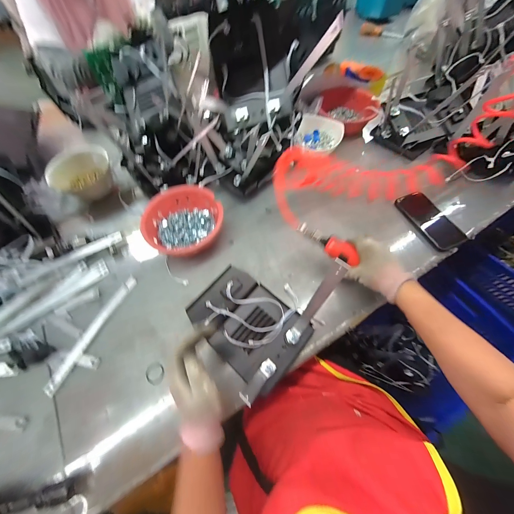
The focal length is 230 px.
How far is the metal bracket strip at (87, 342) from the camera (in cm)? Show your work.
Edges: (132, 277), (46, 395)
Real size ≈ 29.7 cm
Size in pixels = √((132 − 46)² + (395 − 277)²) = 146 px
Distance from the camera = focal length × real size / size in pixels = 230 × 29.7 / 146 = 46.8 cm
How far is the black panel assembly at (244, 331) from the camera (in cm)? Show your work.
Edges: (205, 289), (291, 366)
Real size ≈ 22.0 cm
Size in pixels = √((291 − 205)² + (366 − 289)²) = 115 px
Distance from the camera = focal length × real size / size in pixels = 230 × 22.0 / 115 = 44.0 cm
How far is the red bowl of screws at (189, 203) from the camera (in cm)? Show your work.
Edges: (140, 221), (223, 221)
Real size ≈ 19.4 cm
Size in pixels = 223 − 140 = 83 px
Distance from the camera = focal length × real size / size in pixels = 230 × 19.4 / 83 = 53.8 cm
